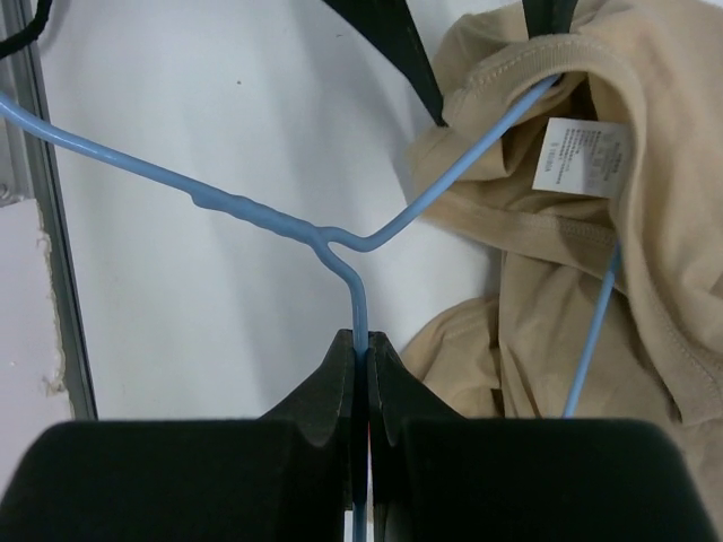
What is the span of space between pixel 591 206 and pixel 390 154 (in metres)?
0.127

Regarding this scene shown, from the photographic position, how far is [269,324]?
0.266 meters

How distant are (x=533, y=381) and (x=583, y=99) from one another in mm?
129

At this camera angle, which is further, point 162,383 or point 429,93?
point 162,383

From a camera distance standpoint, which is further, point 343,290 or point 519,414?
point 343,290

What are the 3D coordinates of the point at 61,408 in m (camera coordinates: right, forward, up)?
(-0.181, 0.259, -0.077)

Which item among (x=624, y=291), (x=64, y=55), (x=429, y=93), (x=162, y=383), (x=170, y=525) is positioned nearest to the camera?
(x=170, y=525)

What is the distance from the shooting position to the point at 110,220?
28.7cm

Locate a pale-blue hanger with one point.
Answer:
(271, 220)

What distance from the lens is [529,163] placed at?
0.705 ft

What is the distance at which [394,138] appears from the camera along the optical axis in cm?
28.5

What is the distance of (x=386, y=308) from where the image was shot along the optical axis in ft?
0.863

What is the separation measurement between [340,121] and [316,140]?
0.066 feet

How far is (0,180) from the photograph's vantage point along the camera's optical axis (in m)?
0.285

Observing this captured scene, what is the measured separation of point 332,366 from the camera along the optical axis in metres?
0.108

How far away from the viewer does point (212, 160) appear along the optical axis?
0.290 metres

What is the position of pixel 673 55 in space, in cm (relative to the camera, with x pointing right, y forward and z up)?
(11.8, 17.1, 8.6)

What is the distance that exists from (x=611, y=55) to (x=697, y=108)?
49 mm
